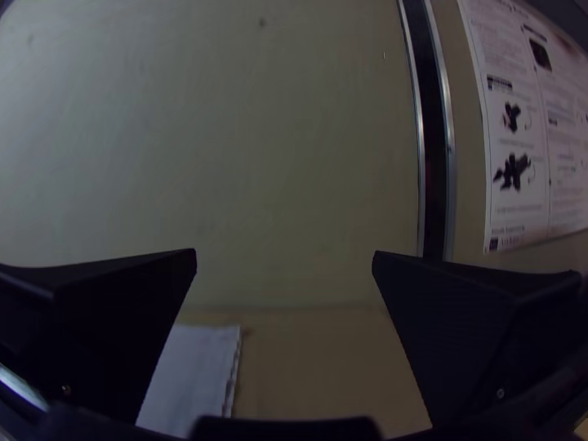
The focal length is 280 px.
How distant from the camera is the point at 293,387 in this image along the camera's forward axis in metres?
0.335

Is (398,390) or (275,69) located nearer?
(398,390)

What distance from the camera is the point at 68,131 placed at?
1.678ft

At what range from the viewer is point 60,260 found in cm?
54.1

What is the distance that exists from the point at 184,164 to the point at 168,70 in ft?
0.753

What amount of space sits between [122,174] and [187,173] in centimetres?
16.3

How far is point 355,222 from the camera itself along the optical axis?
0.601 metres

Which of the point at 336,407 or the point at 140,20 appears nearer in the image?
the point at 336,407

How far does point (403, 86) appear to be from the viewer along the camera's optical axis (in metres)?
0.583

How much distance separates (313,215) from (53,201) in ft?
2.166

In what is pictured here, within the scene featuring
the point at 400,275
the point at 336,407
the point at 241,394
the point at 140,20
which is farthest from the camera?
the point at 140,20

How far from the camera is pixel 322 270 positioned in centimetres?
60.4

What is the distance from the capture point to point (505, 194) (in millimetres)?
619

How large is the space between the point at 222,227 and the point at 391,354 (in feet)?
1.338

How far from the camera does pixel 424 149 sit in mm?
595

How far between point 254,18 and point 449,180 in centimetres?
61.2

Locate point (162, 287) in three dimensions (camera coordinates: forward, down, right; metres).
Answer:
(0.080, 0.022, -0.041)

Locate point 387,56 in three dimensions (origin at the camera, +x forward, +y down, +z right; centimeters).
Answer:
(57.2, -39.2, 23.4)

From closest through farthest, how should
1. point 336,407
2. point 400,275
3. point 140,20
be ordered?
point 400,275, point 336,407, point 140,20

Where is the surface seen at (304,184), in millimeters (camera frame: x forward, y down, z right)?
(583, -74, 21)

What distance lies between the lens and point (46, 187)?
51.8 cm

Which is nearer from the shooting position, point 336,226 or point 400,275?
point 400,275

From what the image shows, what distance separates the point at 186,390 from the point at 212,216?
0.360 meters
